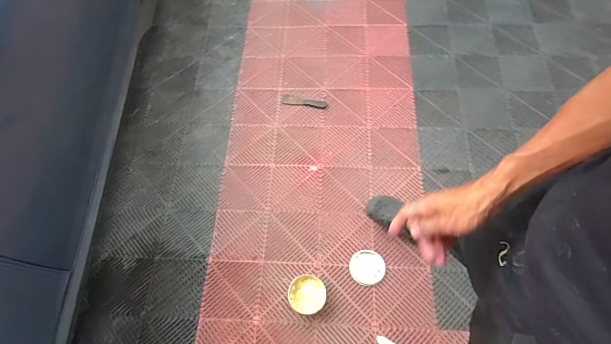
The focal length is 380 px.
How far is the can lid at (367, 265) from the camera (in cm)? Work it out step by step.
Edges: (348, 267), (386, 267)
Real size across the view ≈ 13.4 cm
Size in pixels = 386 - 348 = 38 px
Depth = focal length * real size / size in pixels = 380 * 13.4 / 38 = 134.0 cm
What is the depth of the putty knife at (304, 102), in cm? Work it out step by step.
Edges: (281, 98), (327, 105)
Real size across the view ≈ 20.8 cm
Size in pixels = sqrt((327 - 281)^2 + (105 - 98)^2) = 47 px
Depth = focal length * real size / size in pixels = 380 * 20.8 / 47 = 168.2 cm
